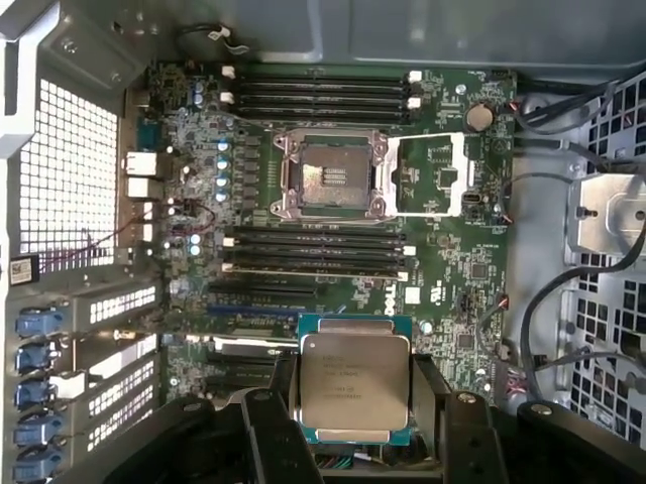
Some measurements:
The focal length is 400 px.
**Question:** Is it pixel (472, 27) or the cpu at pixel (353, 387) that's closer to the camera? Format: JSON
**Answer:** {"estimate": "cpu at pixel (353, 387)"}

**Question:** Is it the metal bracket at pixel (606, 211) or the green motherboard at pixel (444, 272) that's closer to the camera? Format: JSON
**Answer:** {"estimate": "metal bracket"}

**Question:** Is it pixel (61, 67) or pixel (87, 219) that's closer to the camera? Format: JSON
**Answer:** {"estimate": "pixel (61, 67)"}

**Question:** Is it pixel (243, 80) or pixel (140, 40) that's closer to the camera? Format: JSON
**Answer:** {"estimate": "pixel (140, 40)"}

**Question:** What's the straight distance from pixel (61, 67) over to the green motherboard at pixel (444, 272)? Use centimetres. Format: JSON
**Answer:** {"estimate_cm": 30.0}

